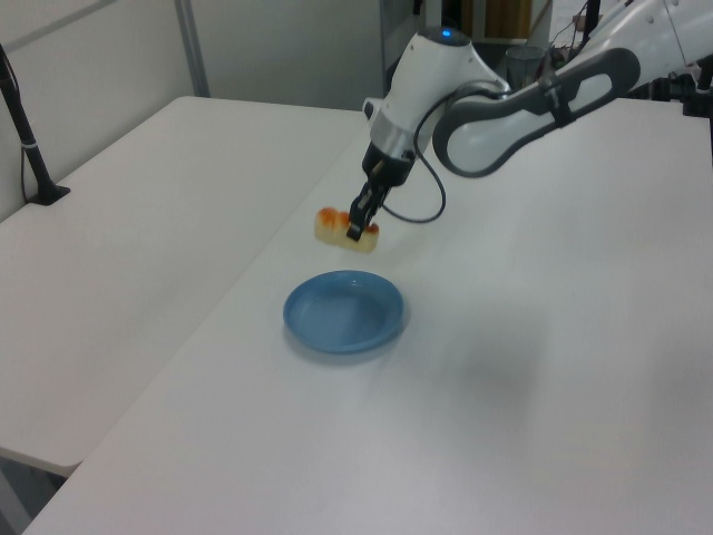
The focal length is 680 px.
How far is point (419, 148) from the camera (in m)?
0.987
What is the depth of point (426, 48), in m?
0.893
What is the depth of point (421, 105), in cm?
93.2
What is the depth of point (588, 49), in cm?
81.6
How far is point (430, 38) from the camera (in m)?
0.894
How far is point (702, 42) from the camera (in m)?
0.798
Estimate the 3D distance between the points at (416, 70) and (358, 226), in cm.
28.5
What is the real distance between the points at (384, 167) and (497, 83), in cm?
20.0
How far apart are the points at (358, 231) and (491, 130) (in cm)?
32.9
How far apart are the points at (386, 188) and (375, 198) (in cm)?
3.0
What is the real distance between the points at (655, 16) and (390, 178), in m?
0.408
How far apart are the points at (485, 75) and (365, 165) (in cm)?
22.1
